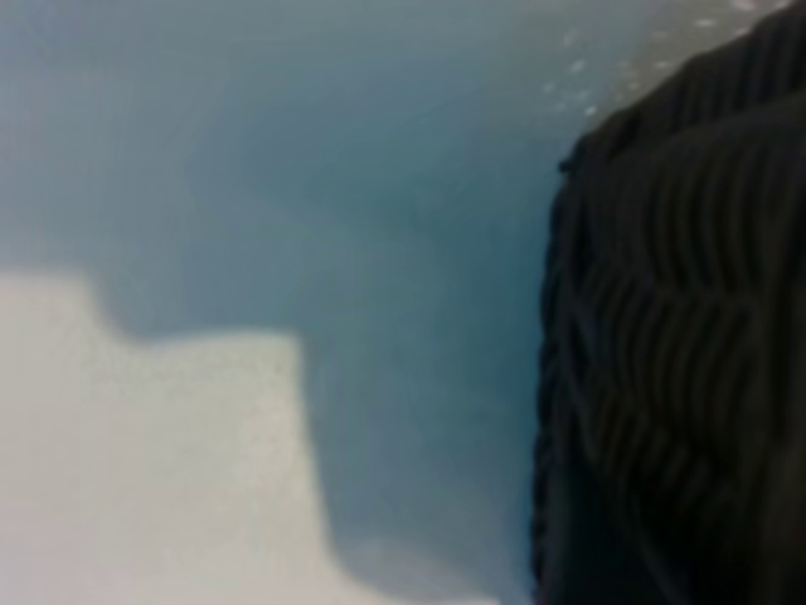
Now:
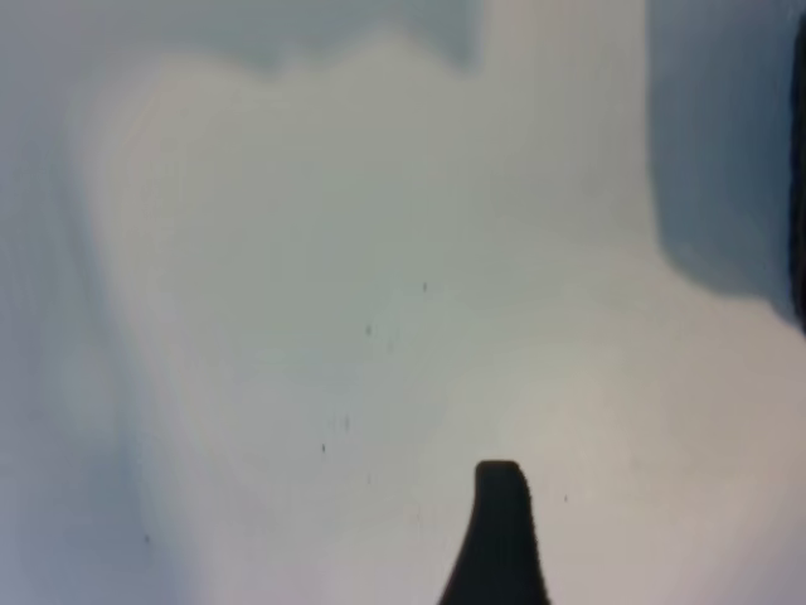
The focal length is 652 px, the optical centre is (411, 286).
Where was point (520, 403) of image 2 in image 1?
out of view
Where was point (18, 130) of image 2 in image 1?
out of view
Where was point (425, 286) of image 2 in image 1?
out of view
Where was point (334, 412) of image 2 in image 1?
out of view
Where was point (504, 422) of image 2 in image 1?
out of view
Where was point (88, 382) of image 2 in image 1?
out of view
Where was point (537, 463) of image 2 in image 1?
out of view
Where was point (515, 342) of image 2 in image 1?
out of view
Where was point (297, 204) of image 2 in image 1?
out of view
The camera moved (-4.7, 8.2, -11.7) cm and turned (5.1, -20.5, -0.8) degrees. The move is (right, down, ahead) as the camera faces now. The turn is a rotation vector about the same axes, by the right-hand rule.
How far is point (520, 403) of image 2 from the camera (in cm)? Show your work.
Match in image 1: out of view, so can't triangulate
Depth ≈ 23.7 cm
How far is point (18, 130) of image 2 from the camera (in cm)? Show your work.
Match in image 1: out of view, so can't triangulate
Depth ≈ 20.6 cm
